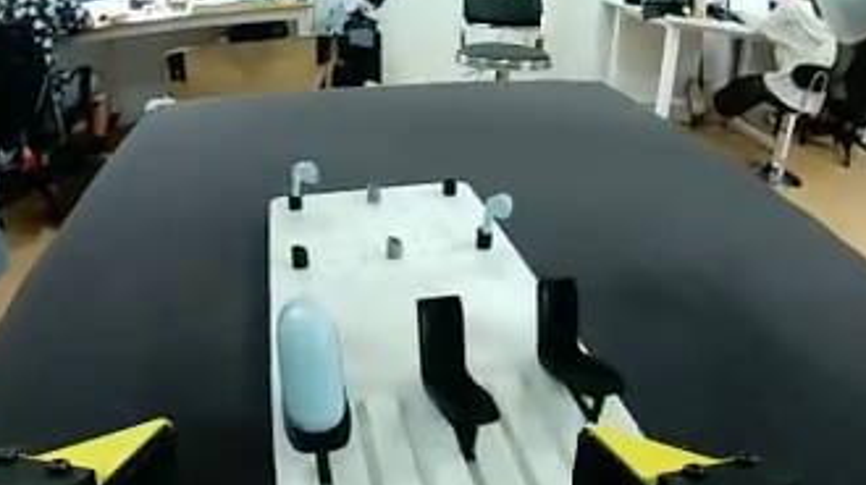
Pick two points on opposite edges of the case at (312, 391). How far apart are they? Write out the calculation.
True size ~ 6.1 cm
Endpoints: (303, 296), (319, 455)
Apparent size = sqrt((319 - 303)**2 + (455 - 296)**2) = 160 px
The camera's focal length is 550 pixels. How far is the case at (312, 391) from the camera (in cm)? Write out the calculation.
Distance = focal length * true size / apparent size = 550 * 6.1 / 160 = 21.0 cm
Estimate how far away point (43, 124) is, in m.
1.814
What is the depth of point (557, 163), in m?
0.503
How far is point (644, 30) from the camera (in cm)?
266.8
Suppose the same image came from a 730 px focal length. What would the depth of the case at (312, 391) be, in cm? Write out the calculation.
Distance = focal length * true size / apparent size = 730 * 6.1 / 160 = 27.8 cm
